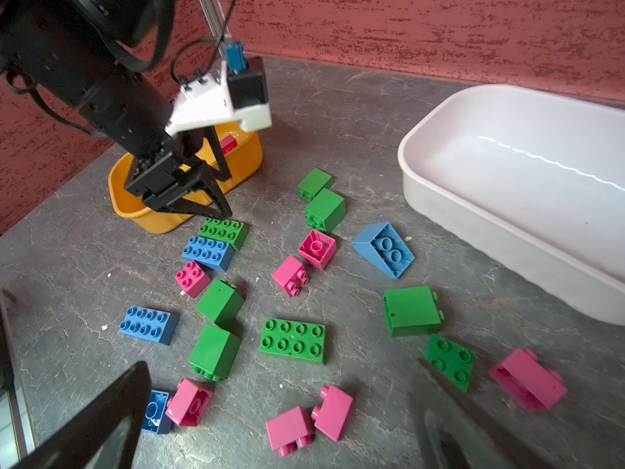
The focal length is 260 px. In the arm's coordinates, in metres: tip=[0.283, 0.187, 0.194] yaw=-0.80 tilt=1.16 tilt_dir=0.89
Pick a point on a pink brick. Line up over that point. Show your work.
Pink brick: pixel (535, 386)
Where the gripper would land: (325, 418)
Error right in the picture: about 0.147 m
Error up in the picture: about 0.012 m
Picture right, in the arm's axes = (cos(yaw), sin(yaw)) = (cos(-0.80), sin(-0.80)) = (0.697, -0.717)
Picture up, in the arm's axes = (-sin(yaw), cos(yaw)) = (0.717, 0.697)
Move = error right * picture right + error up * picture up = 0.147 * (0.697, -0.717) + 0.012 * (0.717, 0.697) = (0.111, -0.097) m
Goal = tip + move = (0.283, 0.187) + (0.111, -0.097) = (0.394, 0.090) m
Length of the move = sqrt(0.111^2 + (-0.097)^2) = 0.147 m
Lined up before the move (within 0.02 m)? 0.147 >= 0.02, so no
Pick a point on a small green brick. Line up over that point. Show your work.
Small green brick: pixel (289, 338)
Where the gripper would land: (325, 418)
Error right in the picture: about -0.029 m
Error up in the picture: about 0.062 m
Picture right, in the arm's axes = (cos(yaw), sin(yaw)) = (cos(-0.80), sin(-0.80)) = (0.697, -0.717)
Picture up, in the arm's axes = (-sin(yaw), cos(yaw)) = (0.717, 0.697)
Move = error right * picture right + error up * picture up = -0.029 * (0.697, -0.717) + 0.062 * (0.717, 0.697) = (0.024, 0.064) m
Goal = tip + move = (0.283, 0.187) + (0.024, 0.064) = (0.307, 0.251) m
Length of the move = sqrt(0.024^2 + 0.064^2) = 0.068 m
Lined up before the move (within 0.02 m)? 0.068 >= 0.02, so no
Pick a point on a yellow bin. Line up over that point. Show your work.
Yellow bin: pixel (244, 157)
Where the gripper would land: (325, 418)
Error right in the picture: about -0.080 m
Error up in the picture: about 0.308 m
Picture right, in the arm's axes = (cos(yaw), sin(yaw)) = (cos(-0.80), sin(-0.80)) = (0.697, -0.717)
Picture up, in the arm's axes = (-sin(yaw), cos(yaw)) = (0.717, 0.697)
Move = error right * picture right + error up * picture up = -0.080 * (0.697, -0.717) + 0.308 * (0.717, 0.697) = (0.165, 0.272) m
Goal = tip + move = (0.283, 0.187) + (0.165, 0.272) = (0.448, 0.459) m
Length of the move = sqrt(0.165^2 + 0.272^2) = 0.318 m
Lined up before the move (within 0.02 m)? 0.318 >= 0.02, so no
